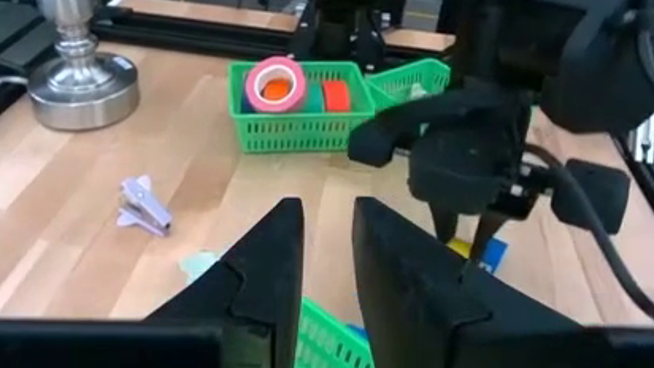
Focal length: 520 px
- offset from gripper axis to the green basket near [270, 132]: left by 1.9 cm, down by 13.1 cm
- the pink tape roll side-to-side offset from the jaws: left by 1.1 cm
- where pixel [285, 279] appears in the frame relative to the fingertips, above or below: below
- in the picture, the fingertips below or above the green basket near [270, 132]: below
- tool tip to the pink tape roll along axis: 43.6 cm
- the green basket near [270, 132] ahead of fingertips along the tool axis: 41.2 cm
